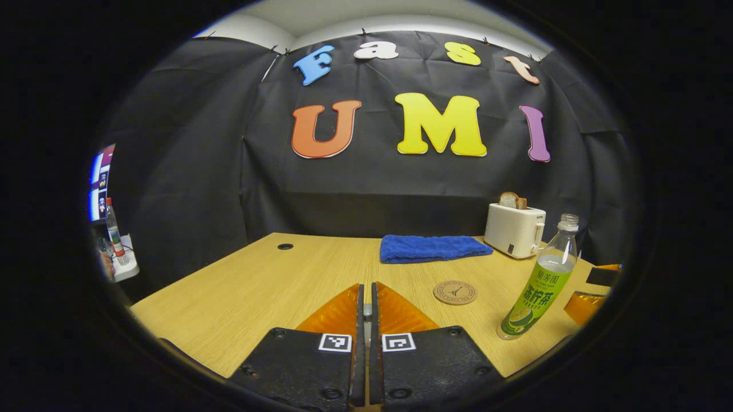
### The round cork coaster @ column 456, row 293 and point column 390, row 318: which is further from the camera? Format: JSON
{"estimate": "round cork coaster @ column 456, row 293"}

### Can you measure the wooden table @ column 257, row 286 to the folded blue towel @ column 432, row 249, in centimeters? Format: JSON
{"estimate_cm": 43.8}

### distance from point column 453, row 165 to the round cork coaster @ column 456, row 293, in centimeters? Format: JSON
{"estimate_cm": 47.6}

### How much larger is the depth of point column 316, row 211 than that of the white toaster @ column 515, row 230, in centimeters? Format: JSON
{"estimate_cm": 30.2}

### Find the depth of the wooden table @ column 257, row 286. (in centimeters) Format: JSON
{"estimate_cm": 29.9}

